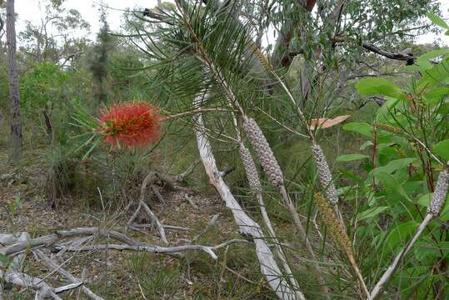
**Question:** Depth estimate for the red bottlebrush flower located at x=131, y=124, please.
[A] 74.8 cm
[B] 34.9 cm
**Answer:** [A]

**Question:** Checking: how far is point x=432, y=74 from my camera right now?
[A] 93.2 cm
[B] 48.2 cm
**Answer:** [A]

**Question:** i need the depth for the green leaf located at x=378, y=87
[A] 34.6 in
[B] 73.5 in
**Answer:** [A]

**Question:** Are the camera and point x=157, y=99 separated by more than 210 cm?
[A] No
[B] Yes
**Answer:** [A]

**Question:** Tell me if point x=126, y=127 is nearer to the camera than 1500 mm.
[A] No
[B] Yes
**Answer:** [B]

